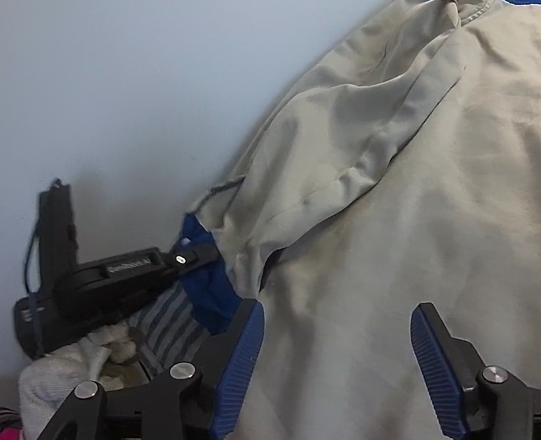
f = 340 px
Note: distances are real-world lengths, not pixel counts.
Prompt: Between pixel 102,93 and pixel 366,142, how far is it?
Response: 24.2 centimeters

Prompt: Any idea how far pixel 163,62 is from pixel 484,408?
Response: 34.8 centimeters

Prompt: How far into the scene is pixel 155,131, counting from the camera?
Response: 32.0 centimeters

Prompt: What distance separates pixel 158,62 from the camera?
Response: 29.6 centimeters

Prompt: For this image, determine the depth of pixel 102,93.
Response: 27.6 centimeters

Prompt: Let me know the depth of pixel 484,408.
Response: 5.7 centimeters

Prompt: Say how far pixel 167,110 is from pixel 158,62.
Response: 5.0 centimeters

